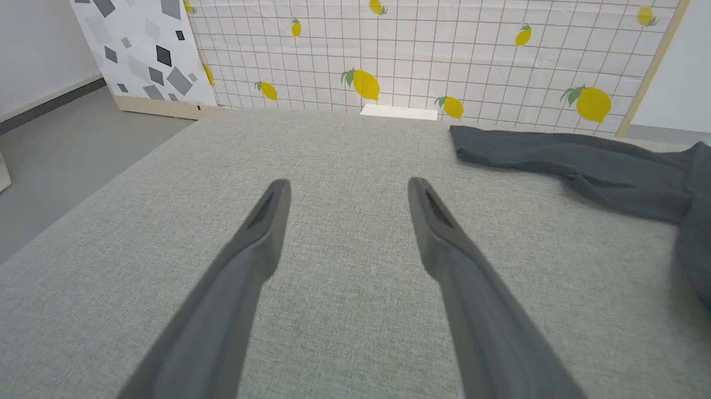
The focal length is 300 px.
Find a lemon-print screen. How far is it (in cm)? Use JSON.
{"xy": [437, 31], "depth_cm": 77.3}
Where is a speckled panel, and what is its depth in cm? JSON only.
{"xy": [136, 31], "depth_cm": 105.8}
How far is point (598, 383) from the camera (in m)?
0.143
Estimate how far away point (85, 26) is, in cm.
110.9
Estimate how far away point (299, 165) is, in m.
0.315
